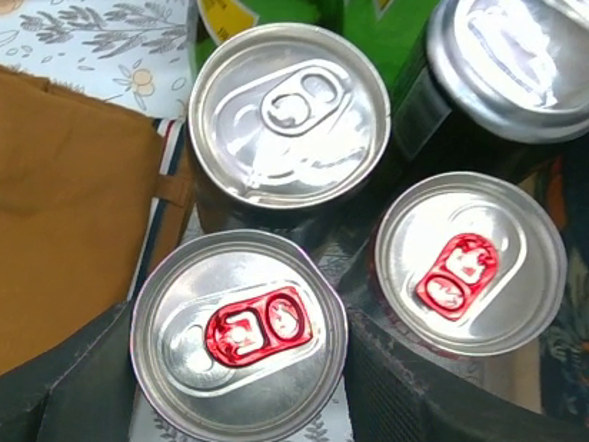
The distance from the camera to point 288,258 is 13.1 centimeters.
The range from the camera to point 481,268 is 15.5 centimeters.
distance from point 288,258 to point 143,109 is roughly 20.8 centimeters
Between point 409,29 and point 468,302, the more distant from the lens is point 409,29.
